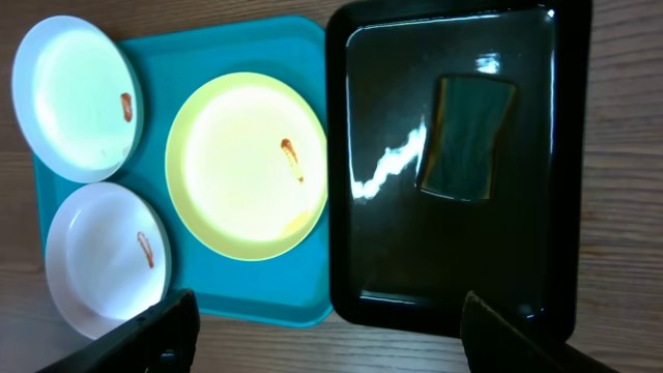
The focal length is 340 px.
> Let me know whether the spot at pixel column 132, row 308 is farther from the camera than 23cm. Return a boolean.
True
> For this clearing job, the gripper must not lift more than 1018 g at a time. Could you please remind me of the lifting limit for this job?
The lifting limit for this job is 1018 g.
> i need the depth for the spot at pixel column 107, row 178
41.4cm
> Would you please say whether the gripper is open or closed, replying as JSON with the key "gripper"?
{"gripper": "open"}
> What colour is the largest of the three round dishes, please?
Yellow
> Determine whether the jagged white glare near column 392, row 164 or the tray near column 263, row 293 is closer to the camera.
The jagged white glare
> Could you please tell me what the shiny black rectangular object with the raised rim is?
A black tray
